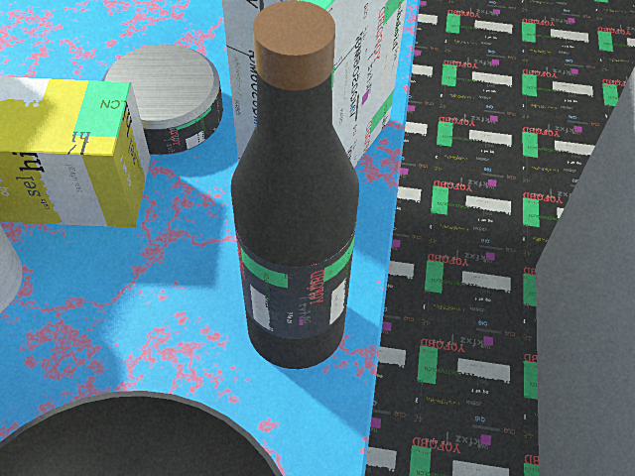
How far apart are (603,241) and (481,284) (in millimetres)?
428

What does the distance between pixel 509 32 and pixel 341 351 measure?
1749 mm

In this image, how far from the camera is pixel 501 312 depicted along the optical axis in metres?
1.517

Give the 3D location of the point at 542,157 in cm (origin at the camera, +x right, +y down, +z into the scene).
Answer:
(53.2, -19.1, 175.6)

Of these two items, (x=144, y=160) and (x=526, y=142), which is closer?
(x=144, y=160)

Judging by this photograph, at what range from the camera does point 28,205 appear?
48.1 cm

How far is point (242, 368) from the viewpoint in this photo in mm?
442

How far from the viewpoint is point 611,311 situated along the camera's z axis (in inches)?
42.09

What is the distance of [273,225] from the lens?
1.069ft

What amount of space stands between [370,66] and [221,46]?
18.3 cm

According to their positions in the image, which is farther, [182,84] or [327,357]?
[182,84]

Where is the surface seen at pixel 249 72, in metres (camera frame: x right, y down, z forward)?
(-0.039, -0.095, 0.425)

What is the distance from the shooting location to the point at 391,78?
0.515m

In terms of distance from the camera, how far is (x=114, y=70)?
1.744 feet

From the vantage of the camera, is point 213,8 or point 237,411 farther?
point 213,8

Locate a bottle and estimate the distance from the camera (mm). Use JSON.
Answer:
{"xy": [295, 193], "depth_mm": 314}

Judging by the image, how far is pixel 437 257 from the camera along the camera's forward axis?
1.590 metres

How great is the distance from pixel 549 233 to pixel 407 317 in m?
0.390
